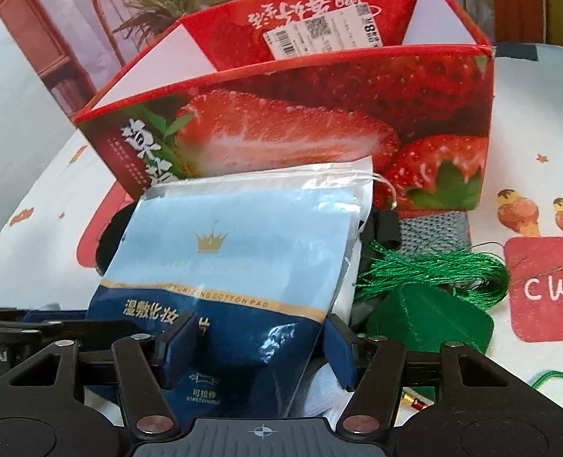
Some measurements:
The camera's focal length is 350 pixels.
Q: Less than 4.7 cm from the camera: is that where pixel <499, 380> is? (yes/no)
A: No.
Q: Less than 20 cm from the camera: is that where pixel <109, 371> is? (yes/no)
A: Yes.
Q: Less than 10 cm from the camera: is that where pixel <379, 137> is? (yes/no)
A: No.
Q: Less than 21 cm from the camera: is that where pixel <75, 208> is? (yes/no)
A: No.
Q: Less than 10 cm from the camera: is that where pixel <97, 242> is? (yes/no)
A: No.
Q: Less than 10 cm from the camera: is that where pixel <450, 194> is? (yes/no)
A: No.
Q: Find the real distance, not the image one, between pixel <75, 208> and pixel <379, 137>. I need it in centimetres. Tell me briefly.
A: approx 39 cm
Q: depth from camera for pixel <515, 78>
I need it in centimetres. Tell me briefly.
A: It's roughly 33 cm from the lens.
